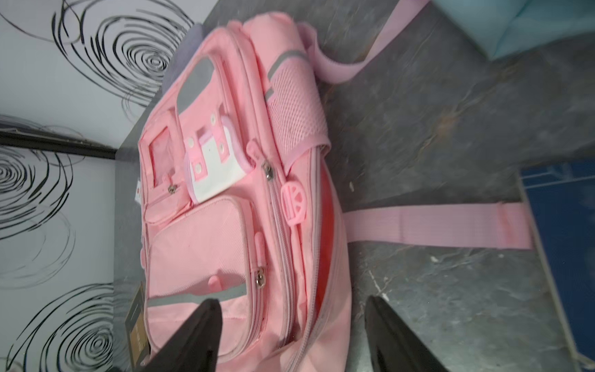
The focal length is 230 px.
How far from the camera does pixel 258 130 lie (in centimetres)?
22.1

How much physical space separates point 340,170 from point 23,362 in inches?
33.66

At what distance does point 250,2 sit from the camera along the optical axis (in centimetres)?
33.7

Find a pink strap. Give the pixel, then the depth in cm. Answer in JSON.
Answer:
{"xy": [433, 229], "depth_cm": 17.4}

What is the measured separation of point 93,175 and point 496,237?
997 millimetres

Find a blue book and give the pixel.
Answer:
[582,258]

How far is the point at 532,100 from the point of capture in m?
0.145

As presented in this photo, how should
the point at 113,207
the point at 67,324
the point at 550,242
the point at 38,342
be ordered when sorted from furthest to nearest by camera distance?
the point at 113,207 > the point at 67,324 > the point at 38,342 > the point at 550,242

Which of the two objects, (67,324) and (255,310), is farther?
(67,324)

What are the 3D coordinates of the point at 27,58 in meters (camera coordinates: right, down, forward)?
(-0.580, -0.256, 0.467)

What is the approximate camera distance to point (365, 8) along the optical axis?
21.9cm

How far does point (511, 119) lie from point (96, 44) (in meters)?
0.696

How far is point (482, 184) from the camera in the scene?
0.517 ft

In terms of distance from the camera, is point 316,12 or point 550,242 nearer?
point 550,242

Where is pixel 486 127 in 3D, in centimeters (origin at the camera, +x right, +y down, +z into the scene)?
(12.8, -3.7, 15.8)

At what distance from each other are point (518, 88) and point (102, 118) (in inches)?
35.27

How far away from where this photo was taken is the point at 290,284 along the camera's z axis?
197 millimetres

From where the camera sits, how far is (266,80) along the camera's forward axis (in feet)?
0.704

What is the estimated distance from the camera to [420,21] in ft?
0.614
